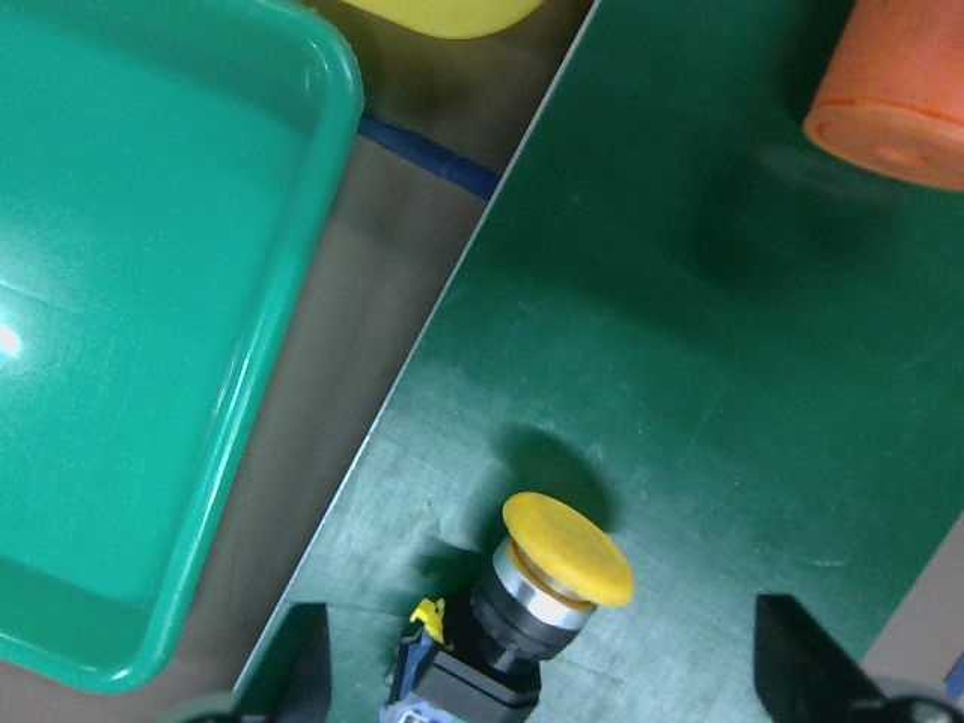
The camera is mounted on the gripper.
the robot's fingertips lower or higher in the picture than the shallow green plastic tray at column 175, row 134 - Lower.
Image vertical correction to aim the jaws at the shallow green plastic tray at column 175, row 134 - Up.
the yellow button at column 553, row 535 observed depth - 17.9 cm.
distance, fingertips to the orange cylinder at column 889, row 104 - 13.0 cm.
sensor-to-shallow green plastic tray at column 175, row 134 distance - 24.5 cm.
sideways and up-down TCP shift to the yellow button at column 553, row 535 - 0.6 cm to the right and 1.1 cm up.
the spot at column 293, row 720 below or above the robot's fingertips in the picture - Below.
